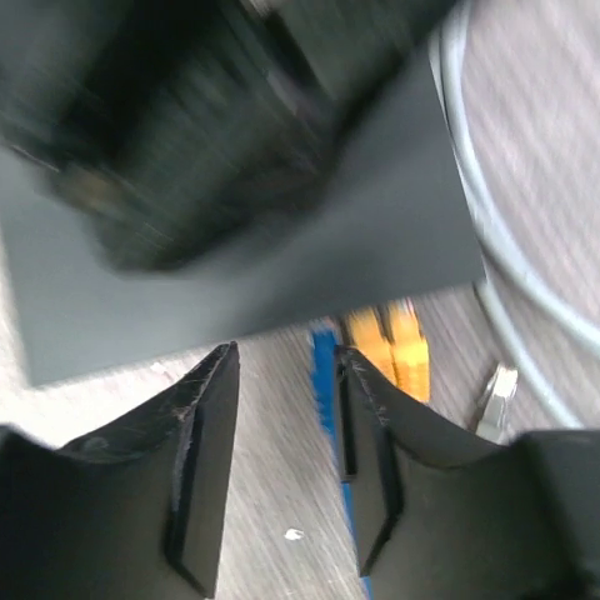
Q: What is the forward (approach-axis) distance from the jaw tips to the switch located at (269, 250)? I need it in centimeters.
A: 3.4 cm
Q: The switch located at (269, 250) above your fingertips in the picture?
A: yes
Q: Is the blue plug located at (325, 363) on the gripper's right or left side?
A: right
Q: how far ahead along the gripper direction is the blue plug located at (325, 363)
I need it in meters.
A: 0.011 m
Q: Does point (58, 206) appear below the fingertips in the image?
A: no
